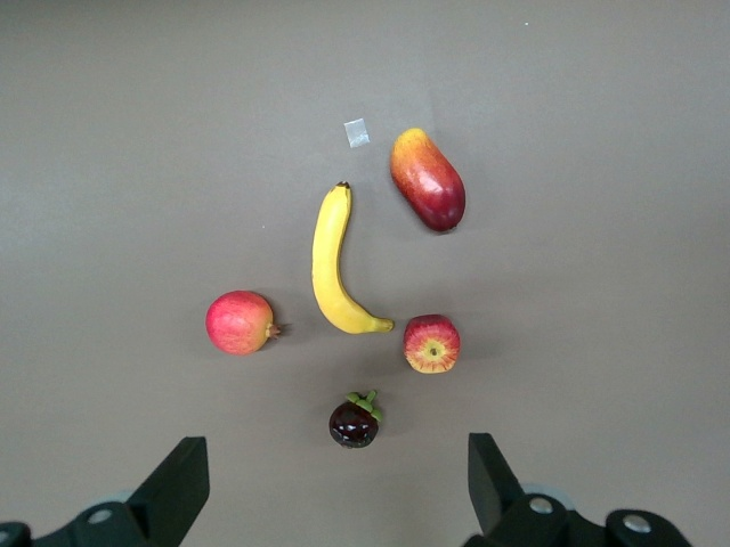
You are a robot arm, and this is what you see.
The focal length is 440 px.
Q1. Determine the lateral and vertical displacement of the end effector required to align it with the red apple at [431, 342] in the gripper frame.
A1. Move the gripper 8 cm to the right and 4 cm down.

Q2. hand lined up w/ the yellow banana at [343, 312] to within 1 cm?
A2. No.

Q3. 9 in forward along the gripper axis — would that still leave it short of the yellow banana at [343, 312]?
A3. Yes.

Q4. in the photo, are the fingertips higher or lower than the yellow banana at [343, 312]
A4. The fingertips are lower in the photo.

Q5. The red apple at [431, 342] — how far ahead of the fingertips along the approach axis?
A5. 34 cm or so.

